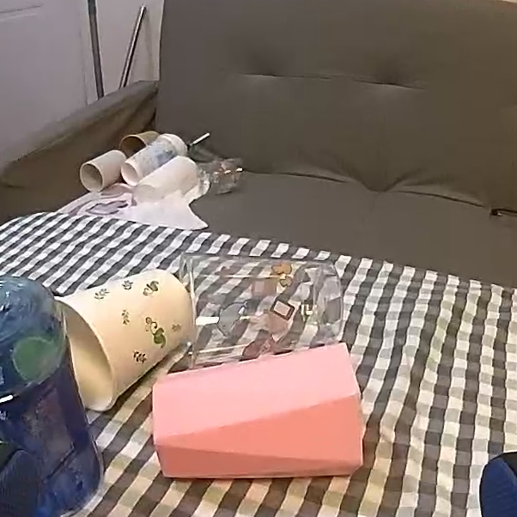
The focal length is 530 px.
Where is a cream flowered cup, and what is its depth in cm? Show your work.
Location: (130, 335)
Opposite edges: (118, 278), (144, 377)
Size in pixels = √((144 − 118)² + (377 − 278)²) = 102 px
Real size ≈ 6.1 cm
Distance = focal length × real size / size in pixels = 530 × 6.1 / 102 = 31.7 cm
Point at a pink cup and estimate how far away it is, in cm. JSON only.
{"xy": [258, 412], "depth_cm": 23.7}
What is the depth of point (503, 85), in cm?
94.9
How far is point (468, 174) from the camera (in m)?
1.043
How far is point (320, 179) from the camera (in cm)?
115.3
